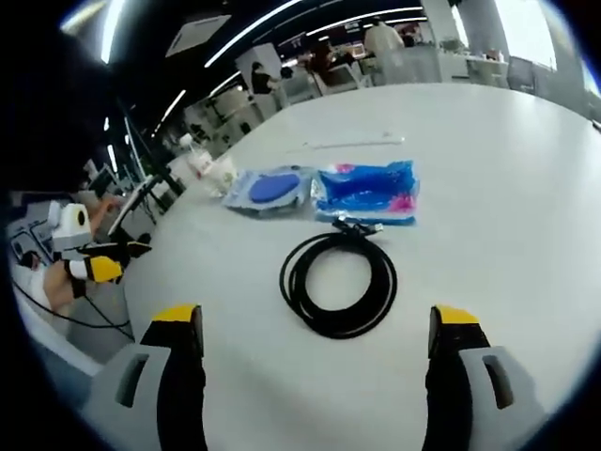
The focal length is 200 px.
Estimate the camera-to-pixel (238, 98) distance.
426.1 cm
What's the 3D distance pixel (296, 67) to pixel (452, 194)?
338.4 cm
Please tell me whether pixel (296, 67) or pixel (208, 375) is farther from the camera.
pixel (296, 67)
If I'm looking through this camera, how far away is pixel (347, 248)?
21.2 cm
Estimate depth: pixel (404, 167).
20.5 cm
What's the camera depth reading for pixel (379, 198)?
23.4 cm
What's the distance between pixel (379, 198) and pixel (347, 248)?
7.6 cm
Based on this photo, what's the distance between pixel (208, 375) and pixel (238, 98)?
561.4 cm
